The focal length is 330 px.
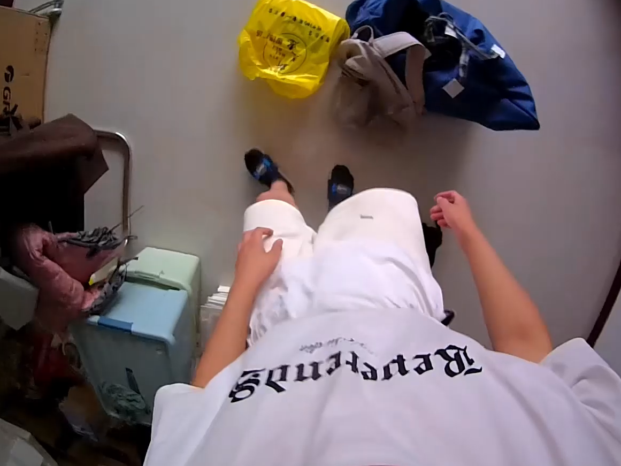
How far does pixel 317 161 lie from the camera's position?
1.424 m

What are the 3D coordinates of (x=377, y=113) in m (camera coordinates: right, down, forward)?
(0.270, -0.485, 1.259)

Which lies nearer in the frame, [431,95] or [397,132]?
[431,95]

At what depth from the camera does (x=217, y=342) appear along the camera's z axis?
0.490 meters

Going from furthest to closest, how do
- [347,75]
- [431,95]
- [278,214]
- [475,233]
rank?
[347,75] → [431,95] → [278,214] → [475,233]

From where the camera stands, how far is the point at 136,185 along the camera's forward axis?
4.701 feet

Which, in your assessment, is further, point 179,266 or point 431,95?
point 179,266

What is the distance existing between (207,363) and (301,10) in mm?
1269

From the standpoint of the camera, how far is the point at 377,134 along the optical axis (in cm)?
130.8

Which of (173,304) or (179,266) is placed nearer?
(173,304)

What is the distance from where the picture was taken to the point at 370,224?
0.711 metres

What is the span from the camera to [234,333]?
1.633ft

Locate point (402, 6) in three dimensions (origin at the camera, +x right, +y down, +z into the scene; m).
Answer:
(0.320, -0.809, 0.936)

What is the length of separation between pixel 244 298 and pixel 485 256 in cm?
41.7

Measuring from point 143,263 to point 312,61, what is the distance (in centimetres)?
106.0

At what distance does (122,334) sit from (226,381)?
31.45 inches

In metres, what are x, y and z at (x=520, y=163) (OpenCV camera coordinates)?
(1.423, -0.463, 1.868)

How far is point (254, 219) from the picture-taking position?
847mm

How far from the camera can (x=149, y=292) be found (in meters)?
1.134

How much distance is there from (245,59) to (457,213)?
1.018m

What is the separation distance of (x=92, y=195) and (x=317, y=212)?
3.292 feet

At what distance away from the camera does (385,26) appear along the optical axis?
3.227ft

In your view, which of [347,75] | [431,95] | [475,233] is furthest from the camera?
[347,75]
